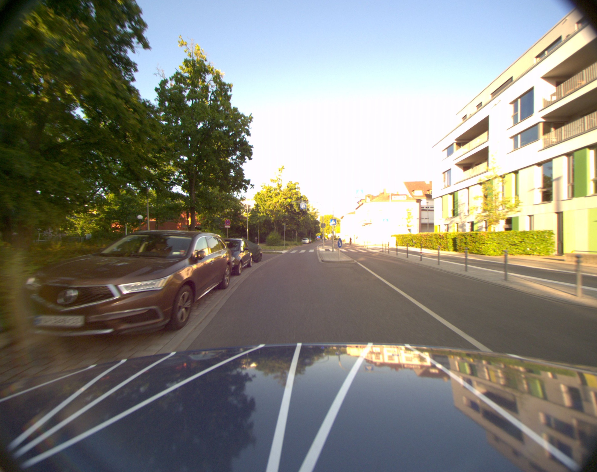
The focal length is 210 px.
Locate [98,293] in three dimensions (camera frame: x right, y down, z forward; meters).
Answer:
(-2.55, 0.70, 2.67)

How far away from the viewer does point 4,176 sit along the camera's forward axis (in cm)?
405

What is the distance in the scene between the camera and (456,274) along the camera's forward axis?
9.48 meters

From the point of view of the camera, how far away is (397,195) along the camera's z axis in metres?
49.5

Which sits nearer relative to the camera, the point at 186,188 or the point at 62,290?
the point at 62,290

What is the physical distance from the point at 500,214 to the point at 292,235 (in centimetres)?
3871

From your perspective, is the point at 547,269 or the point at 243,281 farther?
the point at 547,269

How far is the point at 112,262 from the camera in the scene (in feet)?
12.3

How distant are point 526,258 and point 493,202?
4.47 metres

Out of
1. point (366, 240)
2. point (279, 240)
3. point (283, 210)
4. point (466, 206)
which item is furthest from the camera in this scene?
point (366, 240)

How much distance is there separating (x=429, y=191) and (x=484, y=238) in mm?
40427

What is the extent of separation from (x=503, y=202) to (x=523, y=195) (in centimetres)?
213

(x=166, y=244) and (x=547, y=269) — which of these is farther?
(x=547, y=269)

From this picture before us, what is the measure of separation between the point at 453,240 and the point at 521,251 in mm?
4920

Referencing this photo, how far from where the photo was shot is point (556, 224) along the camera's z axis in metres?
14.4

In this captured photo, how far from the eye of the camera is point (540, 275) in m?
8.87

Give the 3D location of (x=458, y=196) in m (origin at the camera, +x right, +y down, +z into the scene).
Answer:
(18.28, -4.86, 24.14)

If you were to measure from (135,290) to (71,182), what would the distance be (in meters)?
5.29

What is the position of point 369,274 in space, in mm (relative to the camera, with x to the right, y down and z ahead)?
(3105, 1596, 9361)

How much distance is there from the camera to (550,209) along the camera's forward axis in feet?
47.6

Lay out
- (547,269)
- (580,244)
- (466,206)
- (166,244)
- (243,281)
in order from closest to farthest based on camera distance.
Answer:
(166,244) → (243,281) → (547,269) → (580,244) → (466,206)

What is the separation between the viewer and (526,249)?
1403cm

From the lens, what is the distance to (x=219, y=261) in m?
5.71
